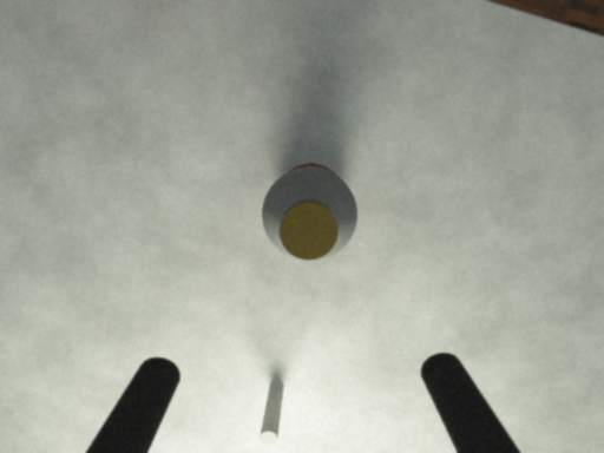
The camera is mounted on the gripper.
> Approach-axis distance from fingertips to the bottle, please. In inches, please.
About 2.9 inches
> Does the cylinder appear on the right-hand side relative to the gripper? Return a boolean.
False
> What's the straight-line gap from fingertip to the spot at (67, 31)? In inches, please.
About 13.6 inches
> Which way is the bottle from the fingertips, left or right, and how far? In inches, please.
Right 0.2 inches
